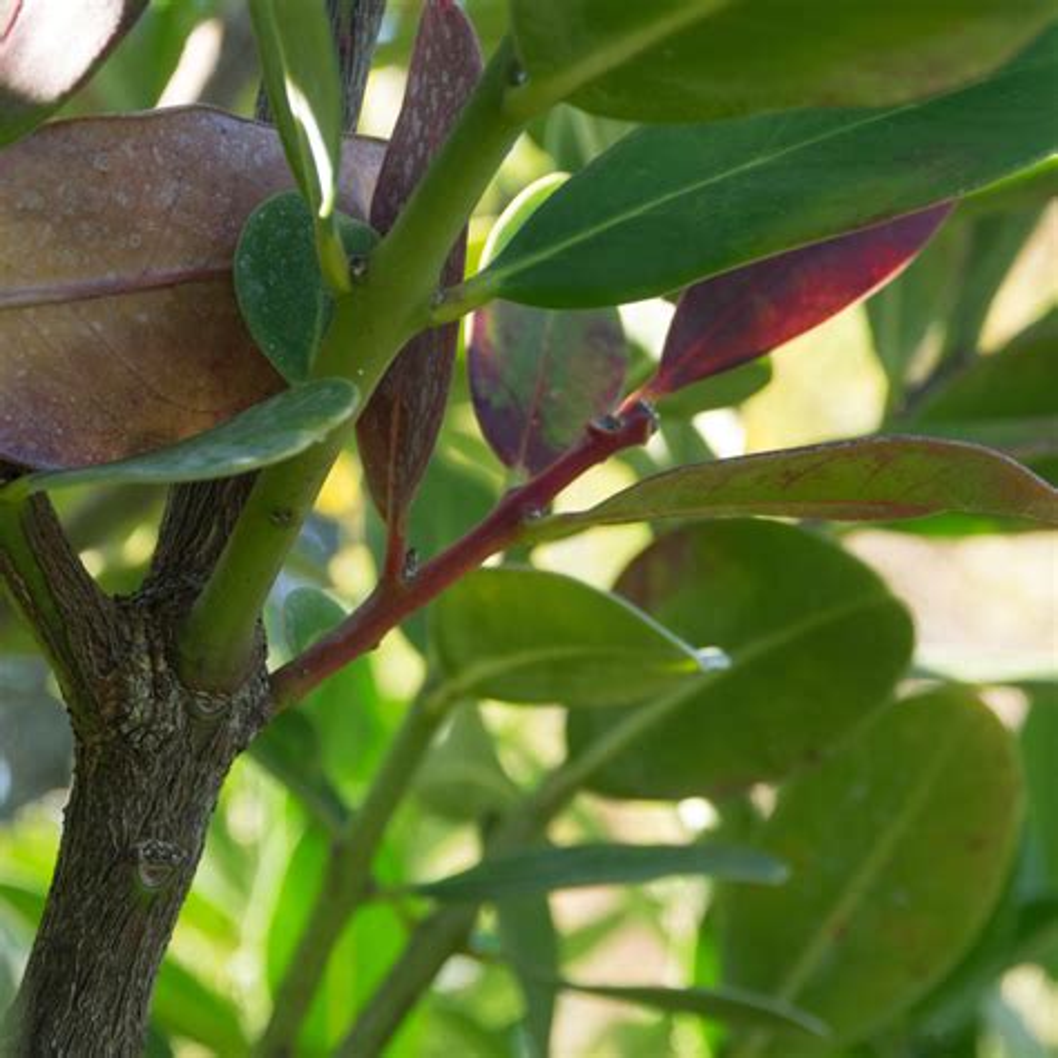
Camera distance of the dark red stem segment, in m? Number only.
0.360
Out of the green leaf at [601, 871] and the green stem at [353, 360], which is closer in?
green stem
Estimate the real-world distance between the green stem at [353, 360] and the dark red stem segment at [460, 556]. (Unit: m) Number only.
0.038
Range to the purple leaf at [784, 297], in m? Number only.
0.395
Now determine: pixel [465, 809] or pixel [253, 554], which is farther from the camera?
pixel [465, 809]
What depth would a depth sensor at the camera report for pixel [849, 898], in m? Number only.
0.569
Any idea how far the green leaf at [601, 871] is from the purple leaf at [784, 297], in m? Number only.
0.104
